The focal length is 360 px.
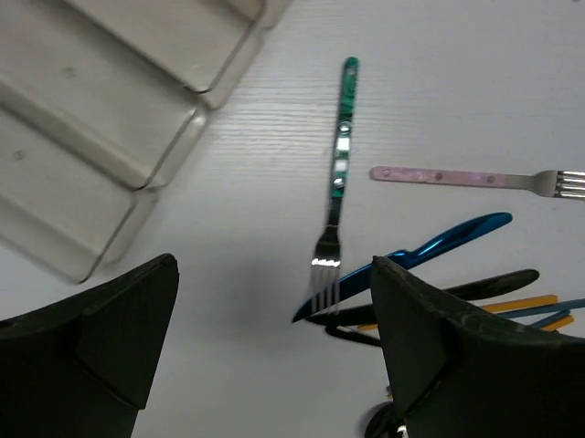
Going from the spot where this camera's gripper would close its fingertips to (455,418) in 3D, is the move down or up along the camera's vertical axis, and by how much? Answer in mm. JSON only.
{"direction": "down", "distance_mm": 26}

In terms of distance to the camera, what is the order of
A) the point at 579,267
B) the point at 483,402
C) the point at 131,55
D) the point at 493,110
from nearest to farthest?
the point at 483,402, the point at 131,55, the point at 493,110, the point at 579,267

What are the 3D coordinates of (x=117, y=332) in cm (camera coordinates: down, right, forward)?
(3.1, -4.7, 9.9)

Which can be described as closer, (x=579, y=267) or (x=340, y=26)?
(x=340, y=26)

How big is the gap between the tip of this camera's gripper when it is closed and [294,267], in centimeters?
17.0

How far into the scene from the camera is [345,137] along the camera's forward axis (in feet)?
1.00

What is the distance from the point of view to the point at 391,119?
1.014ft

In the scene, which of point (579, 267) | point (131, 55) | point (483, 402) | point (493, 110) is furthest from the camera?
point (579, 267)

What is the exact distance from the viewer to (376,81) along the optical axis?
0.30 meters

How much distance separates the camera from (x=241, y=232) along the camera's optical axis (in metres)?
0.31

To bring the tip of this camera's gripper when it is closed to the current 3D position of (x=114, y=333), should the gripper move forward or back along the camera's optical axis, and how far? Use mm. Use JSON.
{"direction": "back", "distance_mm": 52}

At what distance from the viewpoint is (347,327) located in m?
0.33

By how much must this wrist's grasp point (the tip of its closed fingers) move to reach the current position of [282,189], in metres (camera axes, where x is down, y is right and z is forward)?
(-0.045, 0.003, 0.160)

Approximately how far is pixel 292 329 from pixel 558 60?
13.21 inches

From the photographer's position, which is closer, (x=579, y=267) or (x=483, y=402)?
(x=483, y=402)

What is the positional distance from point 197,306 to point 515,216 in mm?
299

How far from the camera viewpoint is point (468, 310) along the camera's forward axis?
8.7 cm

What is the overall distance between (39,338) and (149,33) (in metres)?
0.29

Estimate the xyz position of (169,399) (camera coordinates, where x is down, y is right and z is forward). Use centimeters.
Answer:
(16.1, -10.6, 32.4)

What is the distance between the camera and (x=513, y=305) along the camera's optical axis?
33.3cm

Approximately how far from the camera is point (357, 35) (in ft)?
0.98

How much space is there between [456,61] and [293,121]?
15.1 centimetres

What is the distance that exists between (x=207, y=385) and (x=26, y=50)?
1.048 ft

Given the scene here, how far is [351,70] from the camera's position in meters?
0.30

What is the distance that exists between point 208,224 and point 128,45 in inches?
6.26

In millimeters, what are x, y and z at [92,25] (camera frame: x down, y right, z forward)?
(-158, -155, 284)

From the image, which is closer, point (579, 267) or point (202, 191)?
point (202, 191)
